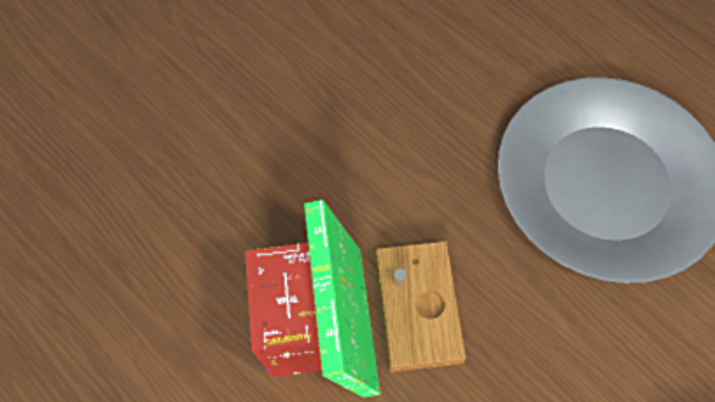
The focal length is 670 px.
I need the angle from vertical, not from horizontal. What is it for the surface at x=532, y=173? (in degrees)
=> 67
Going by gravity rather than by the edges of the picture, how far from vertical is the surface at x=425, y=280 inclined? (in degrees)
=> 90
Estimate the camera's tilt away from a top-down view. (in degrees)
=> 26
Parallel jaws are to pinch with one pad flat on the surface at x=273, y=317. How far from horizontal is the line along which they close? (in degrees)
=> 90
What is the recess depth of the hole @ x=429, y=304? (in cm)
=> 0.6
